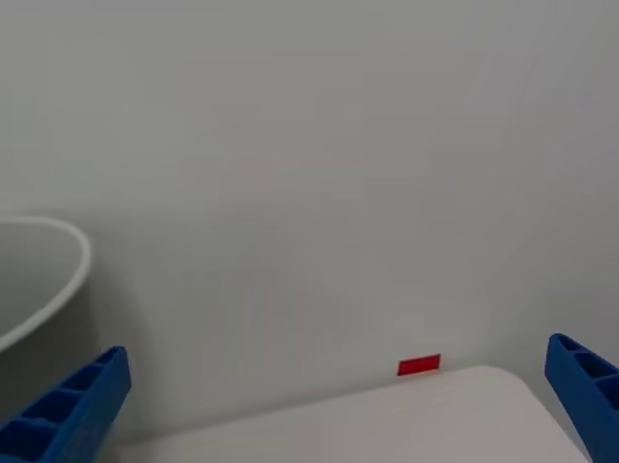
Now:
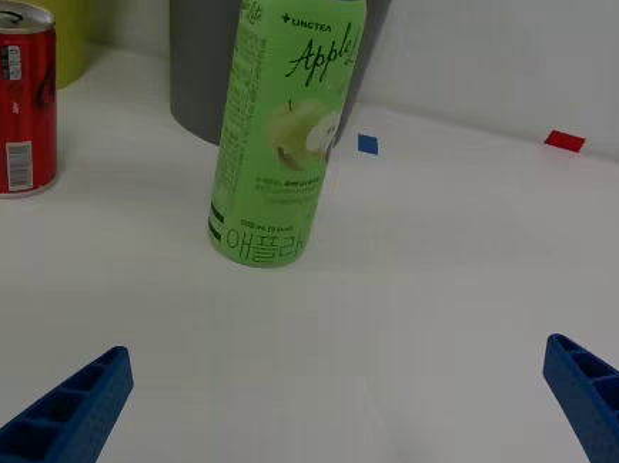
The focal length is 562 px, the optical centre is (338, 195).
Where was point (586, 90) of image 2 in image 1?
[414, 314]
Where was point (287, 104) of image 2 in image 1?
out of view
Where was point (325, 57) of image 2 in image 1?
out of view
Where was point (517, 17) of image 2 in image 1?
[296, 287]
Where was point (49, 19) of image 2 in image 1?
out of view
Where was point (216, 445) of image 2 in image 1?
out of view
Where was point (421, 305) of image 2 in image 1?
out of view
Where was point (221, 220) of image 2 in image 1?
out of view
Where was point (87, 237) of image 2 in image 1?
out of view
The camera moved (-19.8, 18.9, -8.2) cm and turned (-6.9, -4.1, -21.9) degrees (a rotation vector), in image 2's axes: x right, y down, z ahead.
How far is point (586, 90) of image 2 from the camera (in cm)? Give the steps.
In image 1: (414, 314)
Lens distortion: small
With the camera's turn undone = (414, 314) rotated by (6.9, 4.1, 21.9) degrees = (416, 274)
Shift in y = 274 − 90 = 184 px
Pixels from centre = 274 − 195 = 79 px
Depth = (focal length × move down − pixels from centre × move ahead) / shift = (562 × 18.9 − 79 × (-8.2)) / 184 = (10621.8 − (-647.8)) / 184 = 11269.6 / 184 = 61.2 cm
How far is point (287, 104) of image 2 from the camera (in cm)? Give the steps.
In image 1: out of view, so can't triangulate
Depth by eye ≈ 27.8 cm
